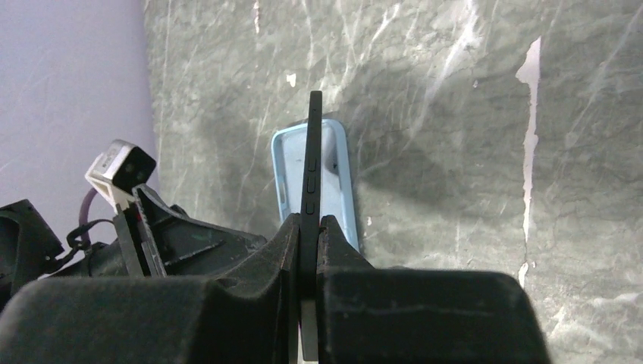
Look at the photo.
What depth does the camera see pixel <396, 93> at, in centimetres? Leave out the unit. 21.4
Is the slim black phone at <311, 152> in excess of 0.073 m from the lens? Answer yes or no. yes
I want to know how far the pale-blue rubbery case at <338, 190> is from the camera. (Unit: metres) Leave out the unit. 0.256
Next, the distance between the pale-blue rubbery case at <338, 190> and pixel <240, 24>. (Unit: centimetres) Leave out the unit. 19.5
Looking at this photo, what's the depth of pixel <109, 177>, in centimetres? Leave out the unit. 28.8
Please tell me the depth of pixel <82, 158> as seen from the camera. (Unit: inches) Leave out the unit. 18.1
